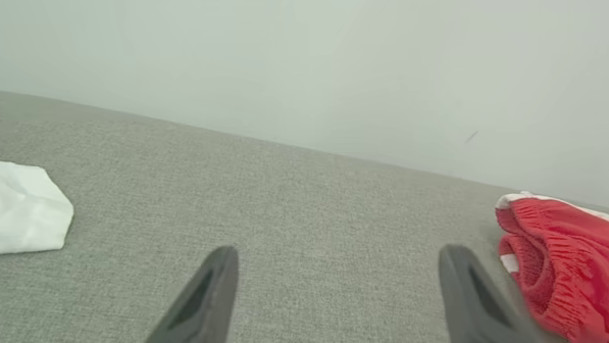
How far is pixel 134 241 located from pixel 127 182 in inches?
2.75

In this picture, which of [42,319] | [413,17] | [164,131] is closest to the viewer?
[42,319]

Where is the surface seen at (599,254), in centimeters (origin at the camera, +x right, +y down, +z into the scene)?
(17.6, 4.9, 28.1)

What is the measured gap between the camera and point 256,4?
586 millimetres

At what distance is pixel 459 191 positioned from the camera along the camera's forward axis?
0.448m

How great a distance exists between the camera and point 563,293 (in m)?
0.265

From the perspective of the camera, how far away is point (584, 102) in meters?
0.629

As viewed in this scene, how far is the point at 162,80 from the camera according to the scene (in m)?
0.617

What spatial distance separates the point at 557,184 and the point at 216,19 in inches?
19.25

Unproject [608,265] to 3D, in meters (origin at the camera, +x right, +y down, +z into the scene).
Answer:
(0.178, 0.054, 0.274)

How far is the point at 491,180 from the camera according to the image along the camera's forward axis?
2.197 feet

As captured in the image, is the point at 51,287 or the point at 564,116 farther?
the point at 564,116

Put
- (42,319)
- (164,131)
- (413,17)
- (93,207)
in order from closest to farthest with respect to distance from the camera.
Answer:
(42,319), (93,207), (164,131), (413,17)

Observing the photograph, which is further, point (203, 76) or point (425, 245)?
point (203, 76)

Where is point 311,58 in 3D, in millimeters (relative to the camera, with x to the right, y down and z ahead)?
(10, -130, 608)

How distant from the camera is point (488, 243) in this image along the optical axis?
0.357 m

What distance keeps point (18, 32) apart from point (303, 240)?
0.471 metres

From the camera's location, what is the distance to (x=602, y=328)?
25.7cm

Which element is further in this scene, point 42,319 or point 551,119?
point 551,119

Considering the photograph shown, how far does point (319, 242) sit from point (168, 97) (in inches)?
14.96

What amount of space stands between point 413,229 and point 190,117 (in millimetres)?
368

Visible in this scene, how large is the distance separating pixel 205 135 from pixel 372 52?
0.250 metres

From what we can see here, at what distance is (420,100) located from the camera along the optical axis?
0.628m
